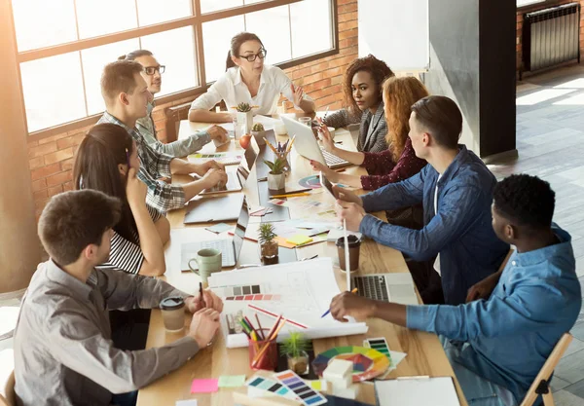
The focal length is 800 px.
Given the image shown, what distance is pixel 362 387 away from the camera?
7.39ft

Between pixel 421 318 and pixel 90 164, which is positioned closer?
pixel 421 318

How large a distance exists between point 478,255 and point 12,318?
9.13 ft

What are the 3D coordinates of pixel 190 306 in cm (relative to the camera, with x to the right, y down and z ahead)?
(-34, 35, 269)

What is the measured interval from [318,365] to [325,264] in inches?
25.2

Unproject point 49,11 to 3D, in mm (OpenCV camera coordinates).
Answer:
(-1640, -1295, 5410)

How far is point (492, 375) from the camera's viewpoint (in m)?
2.66

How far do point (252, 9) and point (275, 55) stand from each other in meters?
0.50

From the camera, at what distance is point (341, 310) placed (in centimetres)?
251

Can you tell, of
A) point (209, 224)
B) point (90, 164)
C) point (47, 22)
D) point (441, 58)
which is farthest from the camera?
point (441, 58)

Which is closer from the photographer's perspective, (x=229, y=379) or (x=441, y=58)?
(x=229, y=379)

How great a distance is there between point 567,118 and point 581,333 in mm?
4332

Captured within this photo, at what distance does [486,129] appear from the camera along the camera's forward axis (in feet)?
22.2

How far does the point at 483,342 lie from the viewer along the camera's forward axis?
2664 mm

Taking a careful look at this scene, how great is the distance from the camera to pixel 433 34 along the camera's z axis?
6.94 meters

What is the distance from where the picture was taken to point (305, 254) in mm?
3168

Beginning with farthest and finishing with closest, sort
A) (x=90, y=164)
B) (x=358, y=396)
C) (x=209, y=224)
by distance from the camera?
1. (x=209, y=224)
2. (x=90, y=164)
3. (x=358, y=396)

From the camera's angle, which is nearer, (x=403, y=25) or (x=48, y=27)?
(x=48, y=27)

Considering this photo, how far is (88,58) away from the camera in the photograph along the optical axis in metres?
5.70

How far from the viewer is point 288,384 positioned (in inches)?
87.2

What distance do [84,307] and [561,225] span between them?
396cm

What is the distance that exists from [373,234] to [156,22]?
3.58 m

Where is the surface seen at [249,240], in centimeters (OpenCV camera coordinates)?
(-18, 16, 337)
